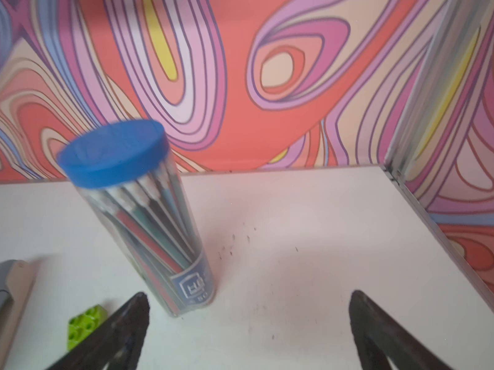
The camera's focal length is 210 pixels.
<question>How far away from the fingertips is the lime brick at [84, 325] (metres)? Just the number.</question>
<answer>0.249</answer>
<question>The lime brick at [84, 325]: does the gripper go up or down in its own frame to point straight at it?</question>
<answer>down</answer>
